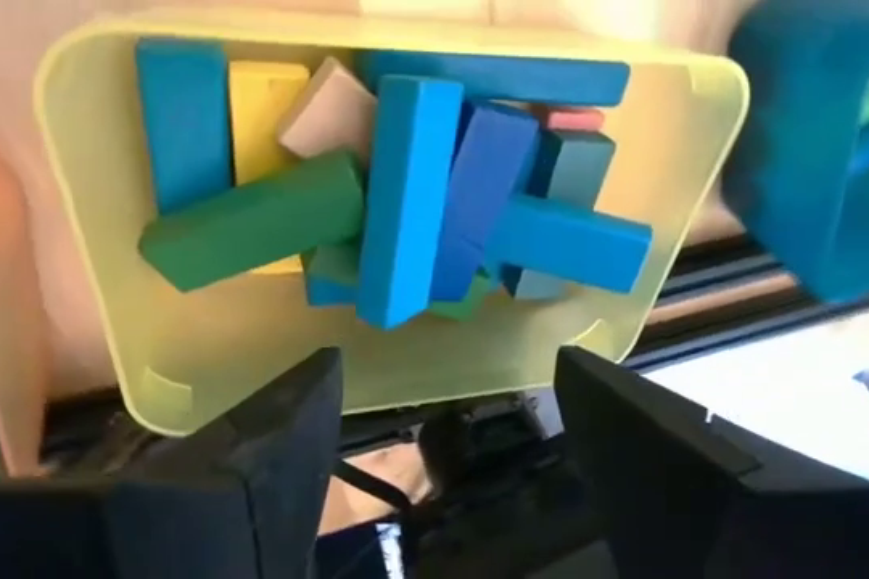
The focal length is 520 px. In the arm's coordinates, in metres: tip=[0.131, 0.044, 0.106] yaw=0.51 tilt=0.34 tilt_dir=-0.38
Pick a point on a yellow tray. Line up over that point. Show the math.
Yellow tray: pixel (82, 177)
Going straight down, the gripper lands at: (403, 252)
Error right in the image ≈ -0.076 m
Error up in the image ≈ 0.030 m
Image right, in the arm's axes = (cos(yaw), sin(yaw)) = (cos(0.51), sin(0.51)) = (0.873, 0.488)
Image up, in the arm's axes = (-sin(yaw), cos(yaw)) = (-0.488, 0.873)
Move = error right × image right + error up × image up = -0.076 × (0.873, 0.488) + 0.030 × (-0.488, 0.873) = (-0.081, -0.011) m
Goal = tip + move = (0.131, 0.044) + (-0.081, -0.011) = (0.050, 0.033) m
Length of the move = √((-0.081)² + (-0.011)²) = 0.082 m
Lined up before the move (within 0.02 m)? 0.082 ≥ 0.02, so no
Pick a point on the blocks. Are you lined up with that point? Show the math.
Blocks: pixel (411, 193)
Going straight down, the gripper lands at: (403, 252)
Error right in the image ≈ 0.002 m
Error up in the image ≈ 0.017 m
Image right, in the arm's axes = (cos(yaw), sin(yaw)) = (cos(0.51), sin(0.51)) = (0.873, 0.488)
Image up, in the arm's axes = (-sin(yaw), cos(yaw)) = (-0.488, 0.873)
Move = error right × image right + error up × image up = 0.002 × (0.873, 0.488) + 0.017 × (-0.488, 0.873) = (-0.007, 0.016) m
Goal = tip + move = (0.131, 0.044) + (-0.007, 0.016) = (0.124, 0.060) m
Length of the move = √((-0.007)² + 0.016²) = 0.017 m
Lined up (within 0.02 m)? 0.017 < 0.02, so yes
